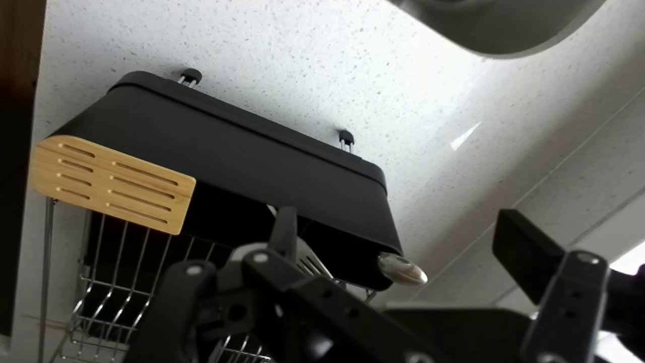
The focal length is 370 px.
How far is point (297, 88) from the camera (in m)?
0.432
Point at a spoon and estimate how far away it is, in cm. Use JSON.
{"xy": [400, 268], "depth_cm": 32.7}
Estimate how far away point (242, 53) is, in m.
0.406
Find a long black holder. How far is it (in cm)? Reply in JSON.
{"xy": [227, 141], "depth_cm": 33.2}
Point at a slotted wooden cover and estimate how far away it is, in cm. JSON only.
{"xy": [111, 183], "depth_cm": 27.3}
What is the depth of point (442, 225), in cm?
57.0
